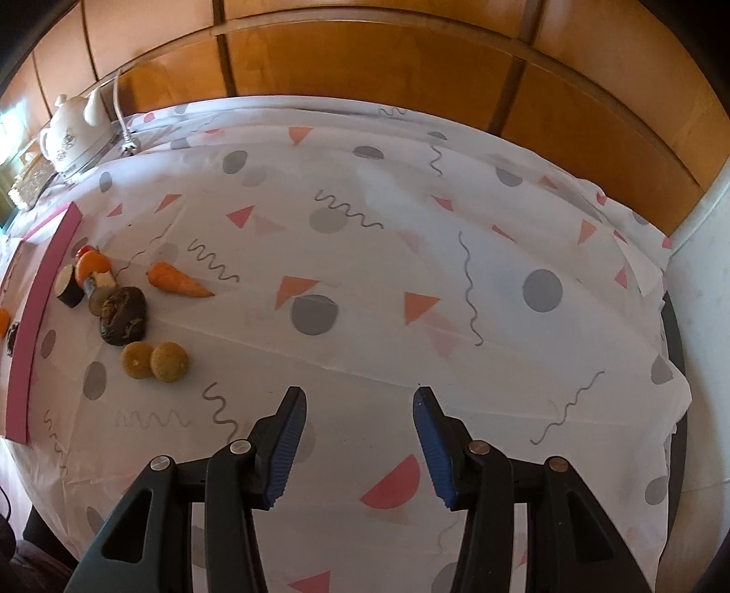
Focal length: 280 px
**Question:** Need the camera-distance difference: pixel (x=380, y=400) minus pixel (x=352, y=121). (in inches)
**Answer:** -4.4 inches

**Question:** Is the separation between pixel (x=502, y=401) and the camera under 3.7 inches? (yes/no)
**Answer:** no

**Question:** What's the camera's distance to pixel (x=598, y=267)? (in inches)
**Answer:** 8.2 inches

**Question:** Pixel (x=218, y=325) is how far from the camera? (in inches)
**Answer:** 6.8 inches

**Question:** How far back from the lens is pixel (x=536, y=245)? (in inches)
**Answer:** 8.5 inches

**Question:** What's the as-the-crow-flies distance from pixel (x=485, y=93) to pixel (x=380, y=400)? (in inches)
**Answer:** 13.9 inches

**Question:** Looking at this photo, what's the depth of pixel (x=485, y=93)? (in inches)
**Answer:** 9.0 inches

